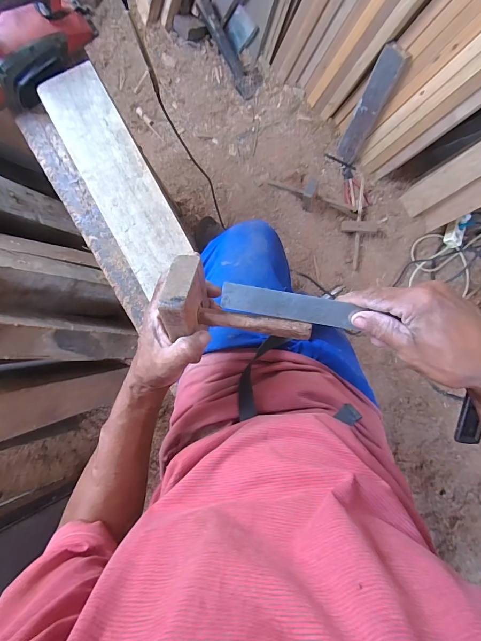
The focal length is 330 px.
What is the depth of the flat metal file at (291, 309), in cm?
34.3
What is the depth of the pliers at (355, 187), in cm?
130.7
